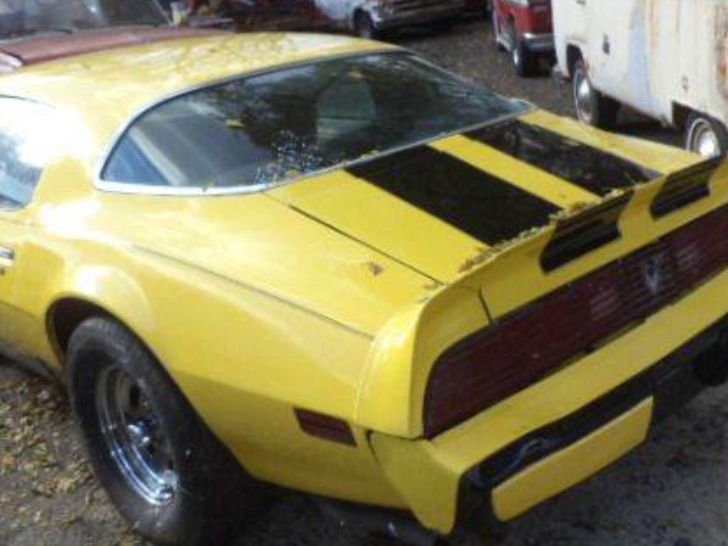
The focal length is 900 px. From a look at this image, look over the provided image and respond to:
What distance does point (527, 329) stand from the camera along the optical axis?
2160 mm

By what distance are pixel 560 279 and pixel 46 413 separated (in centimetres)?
248

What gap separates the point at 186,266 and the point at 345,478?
727 mm

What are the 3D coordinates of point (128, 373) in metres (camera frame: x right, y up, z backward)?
(-0.69, -0.30, -2.62)

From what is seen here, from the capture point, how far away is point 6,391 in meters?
4.06

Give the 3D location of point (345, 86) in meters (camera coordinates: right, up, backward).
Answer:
(-0.07, 0.69, -3.31)

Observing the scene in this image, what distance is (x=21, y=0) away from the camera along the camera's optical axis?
7886 millimetres

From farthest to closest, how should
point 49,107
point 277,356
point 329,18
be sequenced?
point 329,18 > point 49,107 > point 277,356

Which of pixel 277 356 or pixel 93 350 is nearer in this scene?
pixel 277 356

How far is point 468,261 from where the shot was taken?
2296 mm

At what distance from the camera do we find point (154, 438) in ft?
9.36

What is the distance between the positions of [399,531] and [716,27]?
3.73m

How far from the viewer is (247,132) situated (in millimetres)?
2938

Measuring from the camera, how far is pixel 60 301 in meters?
2.85

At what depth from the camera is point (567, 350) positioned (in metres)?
2.24

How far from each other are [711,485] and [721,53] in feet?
9.18

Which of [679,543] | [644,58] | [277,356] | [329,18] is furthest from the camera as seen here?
[329,18]

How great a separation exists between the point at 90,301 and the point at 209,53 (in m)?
1.36

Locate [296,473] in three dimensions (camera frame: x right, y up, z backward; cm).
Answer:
(-17, -51, -231)

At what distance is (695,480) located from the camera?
2.86 metres

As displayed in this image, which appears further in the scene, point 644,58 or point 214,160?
point 644,58

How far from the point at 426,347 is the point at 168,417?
905mm

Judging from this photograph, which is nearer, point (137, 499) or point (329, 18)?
point (137, 499)
